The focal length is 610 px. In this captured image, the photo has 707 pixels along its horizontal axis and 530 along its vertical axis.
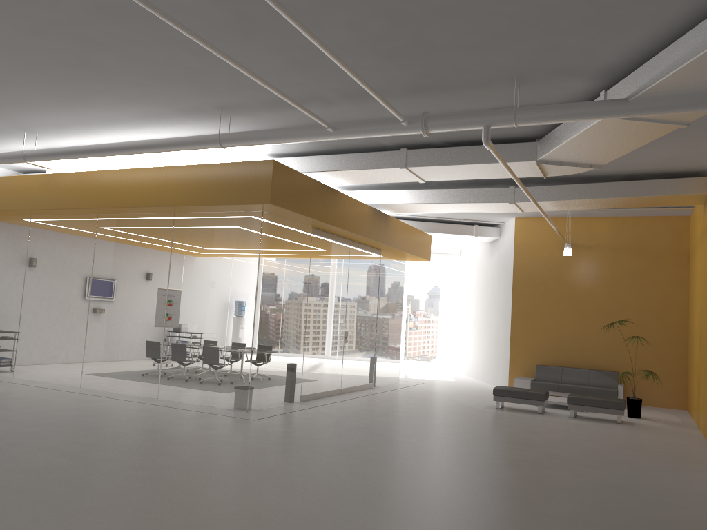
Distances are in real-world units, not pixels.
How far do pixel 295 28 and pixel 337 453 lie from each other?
479 centimetres

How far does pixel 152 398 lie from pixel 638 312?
11076 millimetres

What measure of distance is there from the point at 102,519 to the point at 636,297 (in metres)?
13.3

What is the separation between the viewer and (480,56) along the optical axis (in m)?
6.57

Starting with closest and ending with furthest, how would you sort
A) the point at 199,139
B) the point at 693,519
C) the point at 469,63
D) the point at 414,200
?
the point at 693,519
the point at 469,63
the point at 199,139
the point at 414,200

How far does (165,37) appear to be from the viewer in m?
6.61

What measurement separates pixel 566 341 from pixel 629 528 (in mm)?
10480

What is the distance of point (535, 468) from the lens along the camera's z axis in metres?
7.18

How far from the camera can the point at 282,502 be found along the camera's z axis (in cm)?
526

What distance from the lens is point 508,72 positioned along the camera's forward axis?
22.8 feet

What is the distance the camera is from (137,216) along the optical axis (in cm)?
1129

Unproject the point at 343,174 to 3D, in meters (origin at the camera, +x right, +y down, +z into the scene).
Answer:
(-0.18, -1.59, 10.71)

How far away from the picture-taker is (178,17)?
6133 millimetres

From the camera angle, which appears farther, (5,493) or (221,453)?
(221,453)

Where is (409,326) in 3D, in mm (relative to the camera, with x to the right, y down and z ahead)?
(2152, 2392, 23705)

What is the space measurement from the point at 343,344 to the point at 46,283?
19.9ft

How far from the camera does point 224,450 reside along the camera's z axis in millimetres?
7089

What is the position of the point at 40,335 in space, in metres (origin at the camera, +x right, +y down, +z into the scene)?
(-6.16, 1.38, 12.04)

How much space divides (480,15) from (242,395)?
22.3 ft

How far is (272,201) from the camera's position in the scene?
948 centimetres

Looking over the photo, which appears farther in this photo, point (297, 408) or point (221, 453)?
point (297, 408)

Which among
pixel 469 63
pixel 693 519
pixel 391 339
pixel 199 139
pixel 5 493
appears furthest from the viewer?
pixel 391 339

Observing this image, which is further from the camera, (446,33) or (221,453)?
(221,453)
